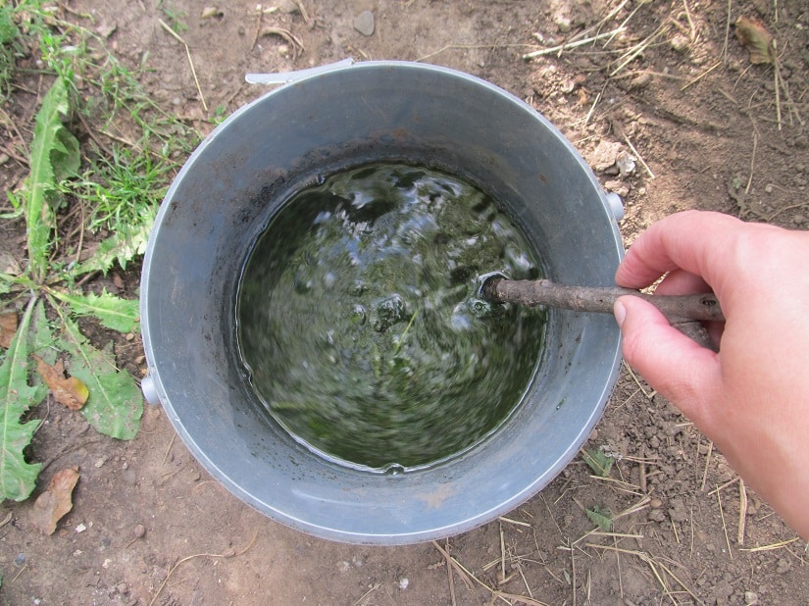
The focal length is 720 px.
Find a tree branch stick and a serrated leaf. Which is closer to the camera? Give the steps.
Tree branch stick: at (606, 299), depth ~ 36.7 cm
Serrated leaf: at (47, 172), depth ~ 50.5 cm
Compare the depths: 36.7 < 50.5
Closer to the camera: tree branch stick
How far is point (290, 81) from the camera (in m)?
0.398
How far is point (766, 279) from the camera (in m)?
0.319
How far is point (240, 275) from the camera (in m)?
0.502
